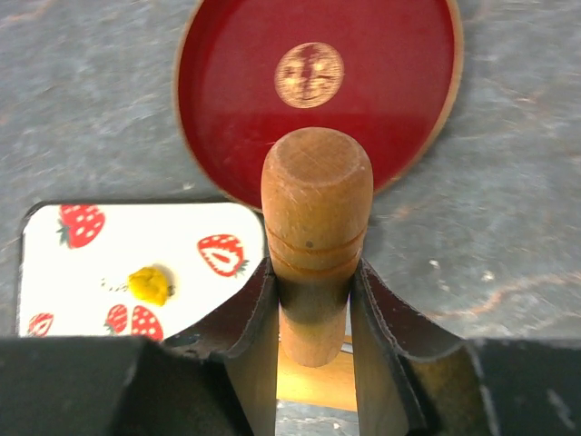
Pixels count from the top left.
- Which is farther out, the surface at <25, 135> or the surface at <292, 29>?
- It's the surface at <25, 135>.
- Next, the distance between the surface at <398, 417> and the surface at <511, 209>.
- approx 0.331 m
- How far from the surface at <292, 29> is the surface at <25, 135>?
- 0.405 m
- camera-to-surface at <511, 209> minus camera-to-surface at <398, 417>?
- The gap is 0.275 m.
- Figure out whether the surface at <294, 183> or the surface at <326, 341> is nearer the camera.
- The surface at <294, 183>, I think.
